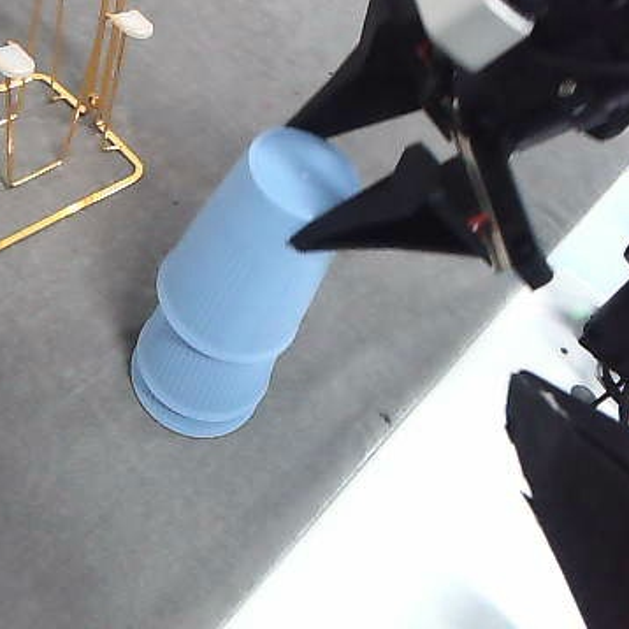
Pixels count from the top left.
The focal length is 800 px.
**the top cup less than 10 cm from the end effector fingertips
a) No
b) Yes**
a) No

